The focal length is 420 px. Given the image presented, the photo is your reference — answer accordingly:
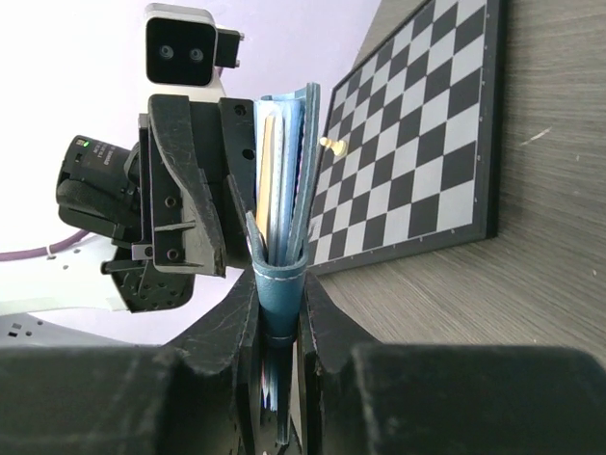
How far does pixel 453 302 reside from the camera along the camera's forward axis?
32.9cm

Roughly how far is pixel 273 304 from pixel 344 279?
0.389 metres

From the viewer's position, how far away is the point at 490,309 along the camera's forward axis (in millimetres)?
295

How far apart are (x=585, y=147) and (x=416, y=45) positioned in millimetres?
256

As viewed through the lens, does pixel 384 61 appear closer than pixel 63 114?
Yes

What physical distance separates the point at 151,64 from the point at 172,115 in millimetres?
49

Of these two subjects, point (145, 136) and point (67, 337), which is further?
point (67, 337)

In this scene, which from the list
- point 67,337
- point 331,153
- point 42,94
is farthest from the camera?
point 42,94

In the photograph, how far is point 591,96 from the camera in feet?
0.915

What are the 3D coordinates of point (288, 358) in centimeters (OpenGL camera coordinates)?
(-0.4, -3.6, -11.5)

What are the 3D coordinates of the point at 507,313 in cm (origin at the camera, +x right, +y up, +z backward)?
(13.7, -5.8, -28.3)

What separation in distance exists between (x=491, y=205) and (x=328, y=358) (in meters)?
0.273

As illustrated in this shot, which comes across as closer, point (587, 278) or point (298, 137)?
point (298, 137)

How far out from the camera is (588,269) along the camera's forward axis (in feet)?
0.803

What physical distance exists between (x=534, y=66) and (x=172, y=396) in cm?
37.8

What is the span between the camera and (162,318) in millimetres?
819

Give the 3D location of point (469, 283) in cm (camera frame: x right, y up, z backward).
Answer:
(12.6, -4.3, -32.0)

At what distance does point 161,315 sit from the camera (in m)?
0.816

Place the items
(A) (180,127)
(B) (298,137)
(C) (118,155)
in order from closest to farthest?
1. (B) (298,137)
2. (A) (180,127)
3. (C) (118,155)

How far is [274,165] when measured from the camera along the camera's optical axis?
10.4cm

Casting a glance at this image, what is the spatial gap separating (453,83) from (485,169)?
0.369ft

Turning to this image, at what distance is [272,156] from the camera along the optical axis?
0.104m

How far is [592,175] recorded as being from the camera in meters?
0.261
